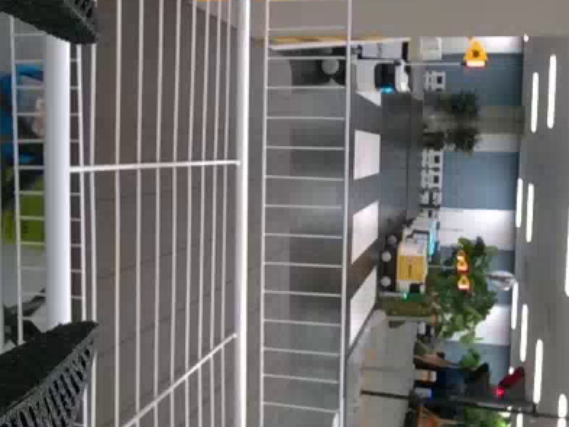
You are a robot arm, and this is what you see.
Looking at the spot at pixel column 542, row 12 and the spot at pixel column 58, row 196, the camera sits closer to the spot at pixel column 58, row 196.
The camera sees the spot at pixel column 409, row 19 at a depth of 6.1ft.
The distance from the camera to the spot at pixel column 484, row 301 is 27.1ft.
